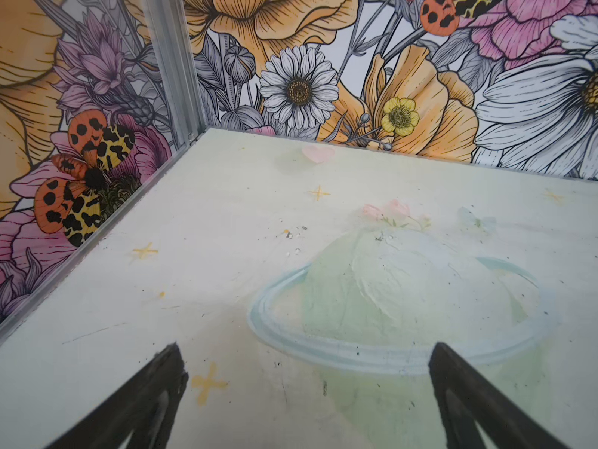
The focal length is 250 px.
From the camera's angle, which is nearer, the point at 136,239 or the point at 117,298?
the point at 117,298

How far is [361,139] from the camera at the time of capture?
0.437 meters

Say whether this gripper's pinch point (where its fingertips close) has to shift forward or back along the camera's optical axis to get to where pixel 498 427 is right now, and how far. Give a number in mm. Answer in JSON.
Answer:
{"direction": "back", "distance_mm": 32}

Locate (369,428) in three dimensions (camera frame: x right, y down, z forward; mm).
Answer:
(45, 119, 161)

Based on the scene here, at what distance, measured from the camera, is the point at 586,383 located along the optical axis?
18.1 centimetres

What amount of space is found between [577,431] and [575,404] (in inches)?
0.69

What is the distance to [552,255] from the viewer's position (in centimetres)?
26.3

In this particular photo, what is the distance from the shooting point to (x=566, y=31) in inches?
11.61

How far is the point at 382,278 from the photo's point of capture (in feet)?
0.776

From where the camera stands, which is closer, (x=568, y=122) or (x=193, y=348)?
(x=193, y=348)

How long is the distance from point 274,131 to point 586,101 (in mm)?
468

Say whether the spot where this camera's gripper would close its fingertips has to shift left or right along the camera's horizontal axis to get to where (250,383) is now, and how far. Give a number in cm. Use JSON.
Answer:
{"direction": "left", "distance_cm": 3.5}

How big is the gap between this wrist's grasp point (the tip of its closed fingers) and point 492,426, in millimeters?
57

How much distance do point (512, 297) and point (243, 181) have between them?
0.309 meters

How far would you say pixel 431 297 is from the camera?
0.736ft

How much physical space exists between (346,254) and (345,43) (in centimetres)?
28.8

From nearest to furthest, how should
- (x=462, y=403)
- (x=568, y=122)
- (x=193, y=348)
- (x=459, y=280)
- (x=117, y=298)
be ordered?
(x=462, y=403) → (x=193, y=348) → (x=117, y=298) → (x=459, y=280) → (x=568, y=122)

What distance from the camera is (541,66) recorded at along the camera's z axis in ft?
1.052

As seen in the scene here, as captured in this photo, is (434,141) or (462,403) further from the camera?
(434,141)

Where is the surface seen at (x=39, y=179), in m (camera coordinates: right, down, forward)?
(-0.251, -0.041, 0.252)

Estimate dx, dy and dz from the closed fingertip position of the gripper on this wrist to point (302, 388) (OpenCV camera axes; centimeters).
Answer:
(0.0, 5.6, 7.9)

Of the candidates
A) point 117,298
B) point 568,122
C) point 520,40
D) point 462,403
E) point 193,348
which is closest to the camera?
point 462,403

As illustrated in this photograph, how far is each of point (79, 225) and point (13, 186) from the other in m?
0.075

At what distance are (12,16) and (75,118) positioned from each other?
8.5 centimetres

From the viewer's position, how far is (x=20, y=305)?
0.256m

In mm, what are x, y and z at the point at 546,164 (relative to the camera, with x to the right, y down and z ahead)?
(412, -94, 401)

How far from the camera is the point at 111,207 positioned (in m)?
0.339
